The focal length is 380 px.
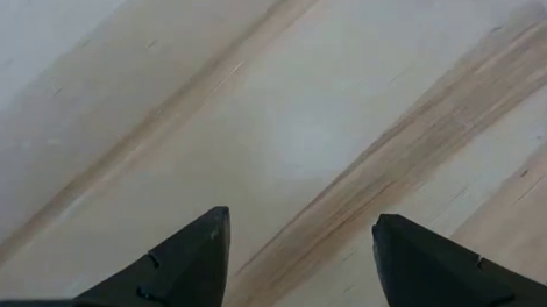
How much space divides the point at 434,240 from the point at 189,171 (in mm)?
74

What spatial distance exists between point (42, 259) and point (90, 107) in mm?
49

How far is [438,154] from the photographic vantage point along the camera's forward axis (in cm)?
13.3

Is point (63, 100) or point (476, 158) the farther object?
point (476, 158)

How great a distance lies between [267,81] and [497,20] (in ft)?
0.285

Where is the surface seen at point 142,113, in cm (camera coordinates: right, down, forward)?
(-4.1, -1.3, 11.8)

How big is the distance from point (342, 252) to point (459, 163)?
53 millimetres

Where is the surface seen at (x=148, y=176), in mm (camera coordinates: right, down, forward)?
(-40, 7, 119)

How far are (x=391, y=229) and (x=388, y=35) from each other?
7.0 centimetres

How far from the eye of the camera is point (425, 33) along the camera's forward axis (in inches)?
5.17

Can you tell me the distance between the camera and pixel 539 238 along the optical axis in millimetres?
140

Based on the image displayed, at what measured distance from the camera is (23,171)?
113mm

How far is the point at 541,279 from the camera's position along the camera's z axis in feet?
0.459

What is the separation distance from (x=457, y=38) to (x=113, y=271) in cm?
14.0

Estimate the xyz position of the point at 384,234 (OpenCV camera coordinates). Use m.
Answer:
(0.029, 0.021, 0.097)

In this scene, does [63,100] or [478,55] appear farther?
[478,55]

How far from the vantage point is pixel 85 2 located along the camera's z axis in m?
0.115

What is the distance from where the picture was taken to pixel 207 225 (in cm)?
9.0

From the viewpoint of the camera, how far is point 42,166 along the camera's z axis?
0.114 meters

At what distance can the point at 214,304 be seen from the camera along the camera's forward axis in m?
0.088
